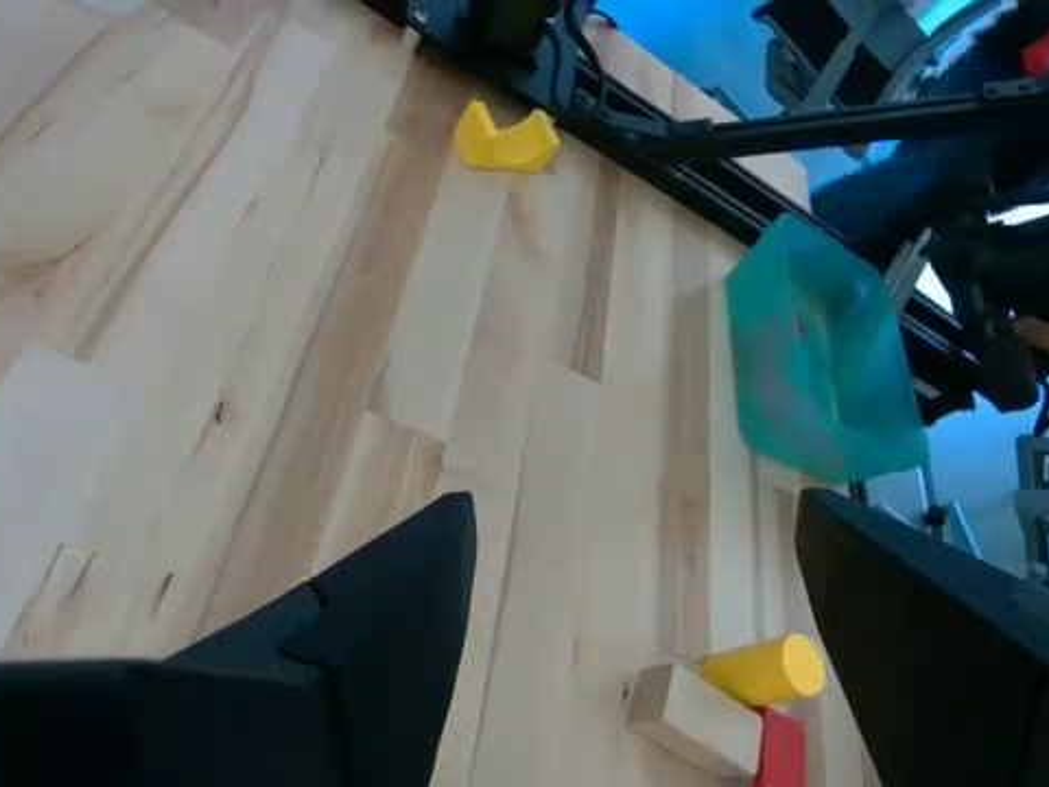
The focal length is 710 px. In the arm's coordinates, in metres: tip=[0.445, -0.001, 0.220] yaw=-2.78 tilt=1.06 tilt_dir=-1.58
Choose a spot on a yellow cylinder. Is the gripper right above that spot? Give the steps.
Yellow cylinder: pixel (770, 674)
Going straight down, the gripper lands at: (275, 734)
Gap right in the image ≈ 0.214 m
Gap up in the image ≈ 0.040 m
Image right, in the arm's axes = (cos(yaw), sin(yaw)) = (cos(-2.78), sin(-2.78)) = (-0.935, -0.354)
Image up, in the arm's axes = (-sin(yaw), cos(yaw)) = (0.354, -0.935)
Move = gap right · image right + gap up · image up = 0.214 · (-0.935, -0.354) + 0.040 · (0.354, -0.935) = (-0.186, -0.113) m
Goal = tip + move = (0.445, -0.001) + (-0.186, -0.113) = (0.259, -0.114) m
Length of the move = √((-0.186)² + (-0.113)²) = 0.218 m
Lined up (within 0.02 m)? 0.218 ≥ 0.02, so no
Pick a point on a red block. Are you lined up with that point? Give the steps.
Red block: pixel (785, 733)
Going straight down, the gripper lands at: (275, 734)
Gap right in the image ≈ 0.241 m
Gap up in the image ≈ 0.017 m
Image right, in the arm's axes = (cos(yaw), sin(yaw)) = (cos(-2.78), sin(-2.78)) = (-0.935, -0.354)
Image up, in the arm's axes = (-sin(yaw), cos(yaw)) = (0.354, -0.935)
Move = gap right · image right + gap up · image up = 0.241 · (-0.935, -0.354) + 0.017 · (0.354, -0.935) = (-0.219, -0.101) m
Goal = tip + move = (0.445, -0.001) + (-0.219, -0.101) = (0.226, -0.102) m
Length of the move = √((-0.219)² + (-0.101)²) = 0.241 m
Lined up (within 0.02 m)? 0.241 ≥ 0.02, so no
